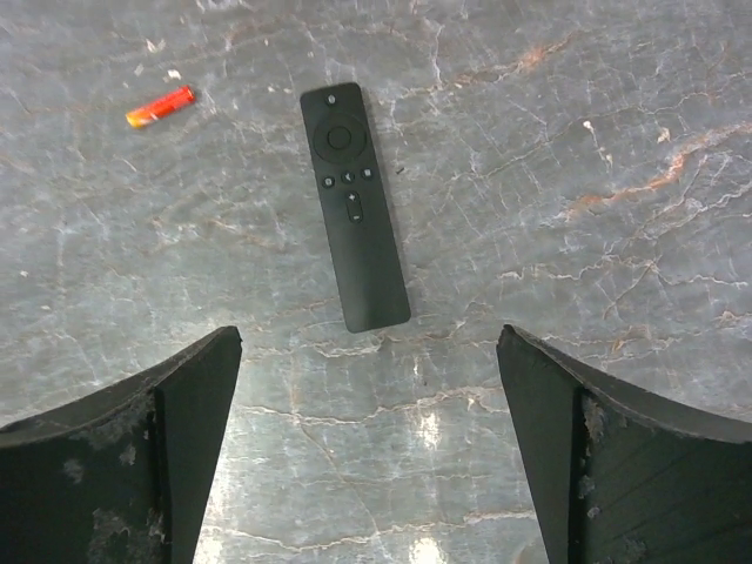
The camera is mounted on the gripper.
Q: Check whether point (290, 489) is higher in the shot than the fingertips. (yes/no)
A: No.
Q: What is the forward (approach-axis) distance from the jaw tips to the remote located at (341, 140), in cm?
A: Looks like 16.5cm.
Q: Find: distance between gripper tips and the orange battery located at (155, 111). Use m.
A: Approximately 0.227m.
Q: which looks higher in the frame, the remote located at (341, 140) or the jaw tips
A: The remote located at (341, 140) is higher in the frame.
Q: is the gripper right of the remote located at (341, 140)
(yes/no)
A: yes
